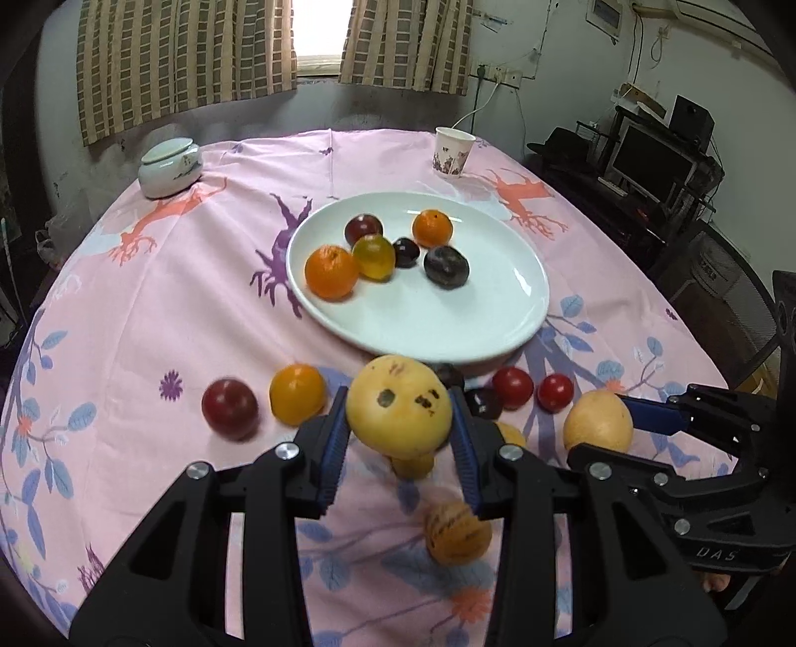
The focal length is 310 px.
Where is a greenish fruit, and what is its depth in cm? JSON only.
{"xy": [374, 257], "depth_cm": 27.1}
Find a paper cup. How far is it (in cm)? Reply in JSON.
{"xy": [451, 152], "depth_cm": 46.4}
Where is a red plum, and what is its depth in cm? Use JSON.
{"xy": [230, 408], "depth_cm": 16.3}
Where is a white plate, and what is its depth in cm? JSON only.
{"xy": [428, 334], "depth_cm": 25.3}
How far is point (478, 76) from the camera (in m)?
0.94
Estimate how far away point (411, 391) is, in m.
0.10
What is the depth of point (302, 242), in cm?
28.4
